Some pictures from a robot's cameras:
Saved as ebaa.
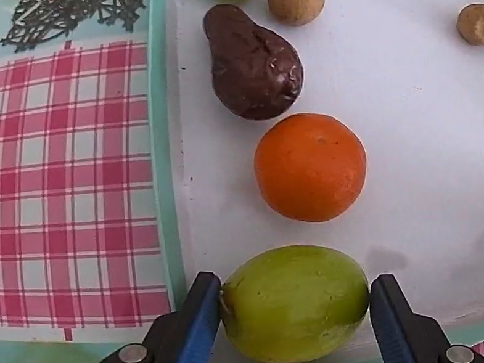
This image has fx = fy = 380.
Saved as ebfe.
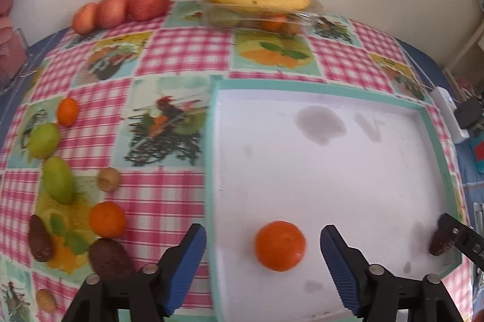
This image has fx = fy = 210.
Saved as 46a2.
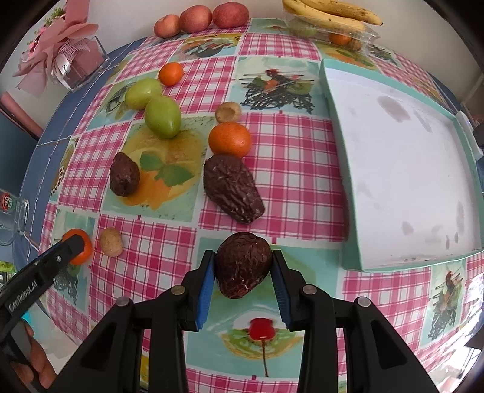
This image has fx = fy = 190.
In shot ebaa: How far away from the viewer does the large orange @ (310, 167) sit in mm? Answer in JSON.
{"estimate_mm": 119}
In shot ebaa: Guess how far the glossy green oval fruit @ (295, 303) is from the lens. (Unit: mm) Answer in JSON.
{"estimate_mm": 104}
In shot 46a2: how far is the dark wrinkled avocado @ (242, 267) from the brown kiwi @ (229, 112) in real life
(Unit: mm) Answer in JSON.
{"estimate_mm": 132}
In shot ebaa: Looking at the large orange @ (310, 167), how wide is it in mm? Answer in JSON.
{"estimate_mm": 38}
